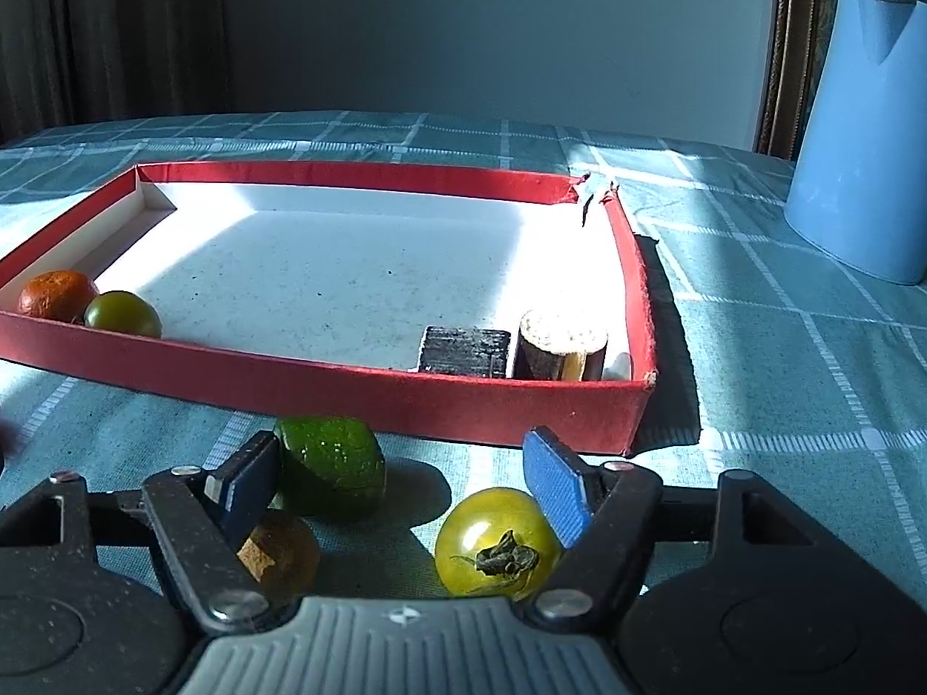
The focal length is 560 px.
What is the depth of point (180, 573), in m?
0.062
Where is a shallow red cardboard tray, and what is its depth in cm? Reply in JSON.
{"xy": [595, 416], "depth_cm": 17.8}
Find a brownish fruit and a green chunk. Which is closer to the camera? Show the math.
Brownish fruit: pixel (56, 295), depth: about 21.9 cm
Green chunk: pixel (332, 459), depth: about 13.9 cm
Compare the depths: 13.9 < 21.9
Closer: green chunk
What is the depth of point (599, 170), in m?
0.450
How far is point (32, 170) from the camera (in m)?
0.494
